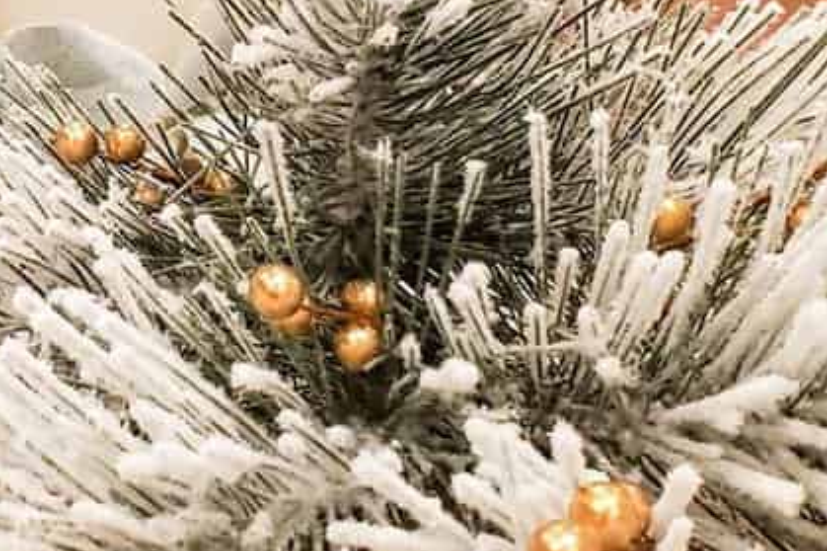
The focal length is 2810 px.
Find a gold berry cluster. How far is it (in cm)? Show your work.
Pixel: (133, 155)
Opposite edges: (54, 133), (235, 190)
Span in the image = √((235 - 54)² + (190 - 133)²) = 190 px
True span ≈ 4.0 cm
Depth = focal length × true span / span in the image = 2810 × 4.0 / 190 = 59.2 cm
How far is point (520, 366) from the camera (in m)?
0.52
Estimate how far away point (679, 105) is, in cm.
55.8
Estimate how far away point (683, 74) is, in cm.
57.1
